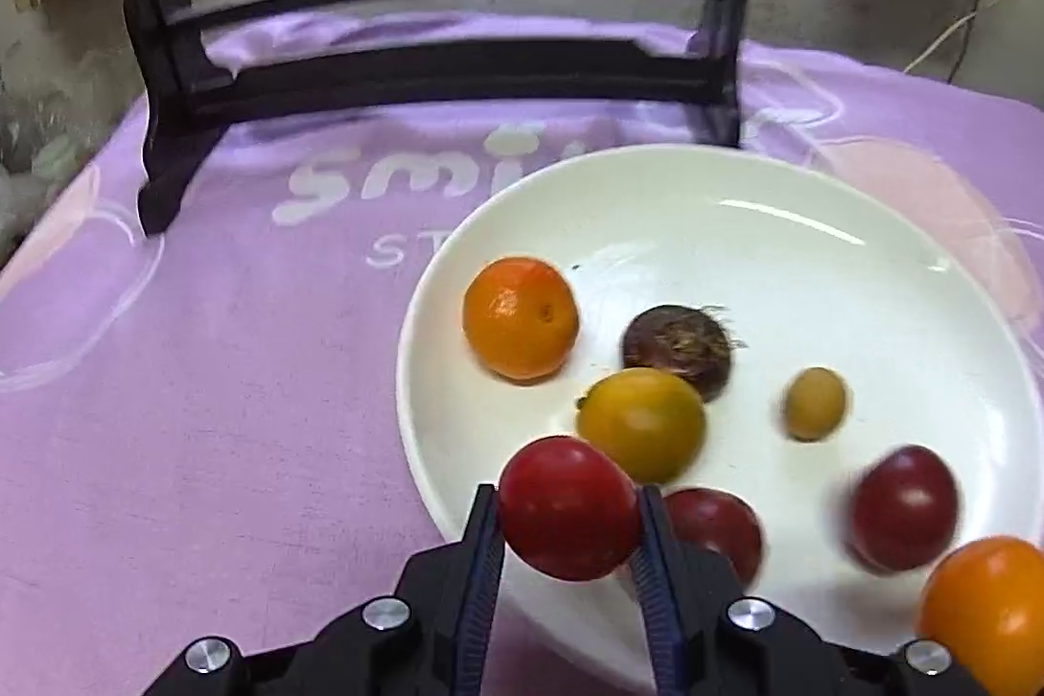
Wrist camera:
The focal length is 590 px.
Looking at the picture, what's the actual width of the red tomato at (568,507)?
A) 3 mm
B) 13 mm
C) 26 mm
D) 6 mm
C)
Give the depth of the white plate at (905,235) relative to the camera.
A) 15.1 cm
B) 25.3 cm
B)
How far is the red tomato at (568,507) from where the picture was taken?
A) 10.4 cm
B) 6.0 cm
A)
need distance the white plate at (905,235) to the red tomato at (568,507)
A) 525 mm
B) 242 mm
B)
